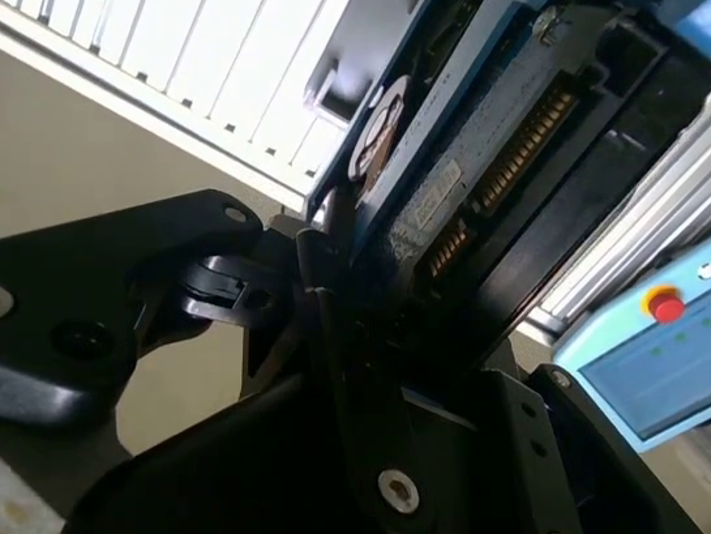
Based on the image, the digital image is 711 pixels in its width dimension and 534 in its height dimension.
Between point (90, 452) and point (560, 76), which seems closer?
point (90, 452)

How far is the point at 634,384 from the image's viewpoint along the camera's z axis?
21.89 inches

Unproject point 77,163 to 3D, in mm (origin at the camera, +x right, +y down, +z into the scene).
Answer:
(-699, -259, 1304)

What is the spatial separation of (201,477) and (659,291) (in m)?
0.530

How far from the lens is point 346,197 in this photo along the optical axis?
0.524 feet

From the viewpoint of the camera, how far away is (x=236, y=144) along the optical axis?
459mm

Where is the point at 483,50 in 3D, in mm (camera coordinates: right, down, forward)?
(27, -46, 108)

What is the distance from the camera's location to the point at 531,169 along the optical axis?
0.090 meters

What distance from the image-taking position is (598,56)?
3.18 inches

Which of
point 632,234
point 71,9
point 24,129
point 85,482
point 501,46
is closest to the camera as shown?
point 85,482

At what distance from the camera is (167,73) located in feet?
1.412

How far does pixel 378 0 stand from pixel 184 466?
405 millimetres

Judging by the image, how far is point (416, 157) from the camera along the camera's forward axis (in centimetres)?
12.1

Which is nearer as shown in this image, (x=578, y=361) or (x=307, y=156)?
(x=307, y=156)

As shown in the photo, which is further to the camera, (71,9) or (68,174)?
(68,174)

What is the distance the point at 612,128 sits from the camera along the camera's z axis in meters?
0.082

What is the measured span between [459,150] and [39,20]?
1.450ft

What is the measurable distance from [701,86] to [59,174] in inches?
58.86

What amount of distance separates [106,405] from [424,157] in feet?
0.281

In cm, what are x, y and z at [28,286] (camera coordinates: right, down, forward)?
(-4.3, 0.3, 6.7)

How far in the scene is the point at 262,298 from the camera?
0.106 m

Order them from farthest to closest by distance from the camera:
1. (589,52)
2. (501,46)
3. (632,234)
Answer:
(632,234) → (501,46) → (589,52)

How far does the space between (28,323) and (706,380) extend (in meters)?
0.662
